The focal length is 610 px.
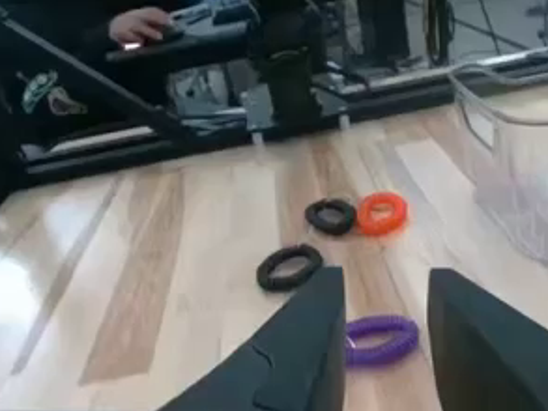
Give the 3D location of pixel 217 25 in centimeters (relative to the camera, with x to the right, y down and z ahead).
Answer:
(-11.3, -37.1, 126.0)

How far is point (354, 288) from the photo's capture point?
1.373 ft

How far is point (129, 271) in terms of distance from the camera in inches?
20.21

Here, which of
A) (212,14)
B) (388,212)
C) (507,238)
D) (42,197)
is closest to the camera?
(507,238)

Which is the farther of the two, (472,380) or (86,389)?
(86,389)

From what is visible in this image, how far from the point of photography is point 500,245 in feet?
1.40

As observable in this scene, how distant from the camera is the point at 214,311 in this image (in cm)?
43.3

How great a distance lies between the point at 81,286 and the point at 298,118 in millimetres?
333

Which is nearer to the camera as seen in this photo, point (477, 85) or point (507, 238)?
point (507, 238)

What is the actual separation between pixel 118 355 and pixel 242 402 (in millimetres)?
369

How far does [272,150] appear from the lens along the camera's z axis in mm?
714

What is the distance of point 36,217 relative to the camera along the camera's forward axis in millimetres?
672

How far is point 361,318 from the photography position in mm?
376

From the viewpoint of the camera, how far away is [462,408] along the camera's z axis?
0.09 metres

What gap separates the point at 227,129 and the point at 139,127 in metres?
0.15

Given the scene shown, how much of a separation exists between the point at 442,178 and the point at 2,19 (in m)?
0.51

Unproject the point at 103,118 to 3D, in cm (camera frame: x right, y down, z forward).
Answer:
(-22.7, -11.8, 84.6)

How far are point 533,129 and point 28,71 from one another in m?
0.59

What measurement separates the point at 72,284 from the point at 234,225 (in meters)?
0.14

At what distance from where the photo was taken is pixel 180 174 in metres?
0.70

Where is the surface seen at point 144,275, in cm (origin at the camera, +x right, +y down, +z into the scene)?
(-10.1, 5.6, 50.1)

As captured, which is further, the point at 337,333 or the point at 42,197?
the point at 42,197

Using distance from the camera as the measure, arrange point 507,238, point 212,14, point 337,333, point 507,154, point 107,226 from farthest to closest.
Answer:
1. point 212,14
2. point 107,226
3. point 507,238
4. point 507,154
5. point 337,333
